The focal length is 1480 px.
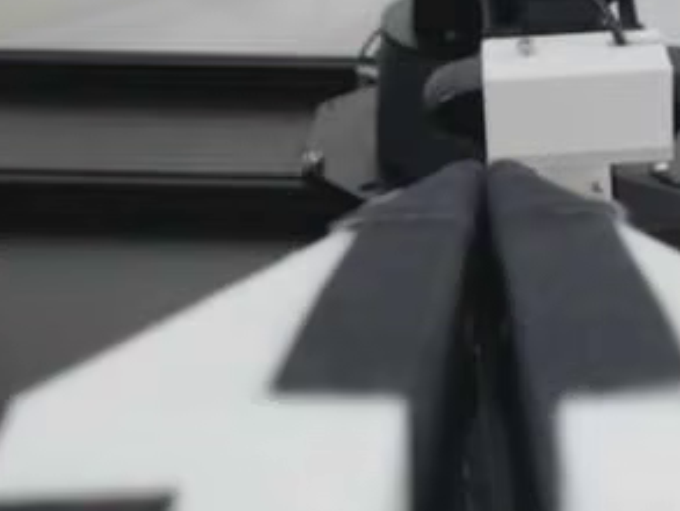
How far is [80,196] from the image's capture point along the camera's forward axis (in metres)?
0.759

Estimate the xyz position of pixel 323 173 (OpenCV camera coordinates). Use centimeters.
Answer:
(-0.8, -4.1, 73.8)

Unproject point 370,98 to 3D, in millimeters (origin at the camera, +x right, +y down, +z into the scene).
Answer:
(16, -85, 808)

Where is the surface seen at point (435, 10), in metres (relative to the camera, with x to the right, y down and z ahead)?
(0.046, -0.119, 0.715)

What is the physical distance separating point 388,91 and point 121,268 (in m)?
0.154

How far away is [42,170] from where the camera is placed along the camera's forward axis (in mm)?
767

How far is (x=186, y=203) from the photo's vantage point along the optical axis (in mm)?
756

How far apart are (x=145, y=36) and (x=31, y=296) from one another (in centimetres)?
28.8

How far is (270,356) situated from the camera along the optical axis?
3.00 inches

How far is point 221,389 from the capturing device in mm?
73

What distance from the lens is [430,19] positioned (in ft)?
2.361

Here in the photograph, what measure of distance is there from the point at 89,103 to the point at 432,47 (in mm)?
232

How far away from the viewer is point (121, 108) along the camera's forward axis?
851 mm

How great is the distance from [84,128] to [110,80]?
0.051 meters

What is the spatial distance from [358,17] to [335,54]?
30mm

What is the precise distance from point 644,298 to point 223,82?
0.793m

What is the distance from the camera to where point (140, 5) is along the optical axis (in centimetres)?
93.3

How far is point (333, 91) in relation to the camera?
2.839ft
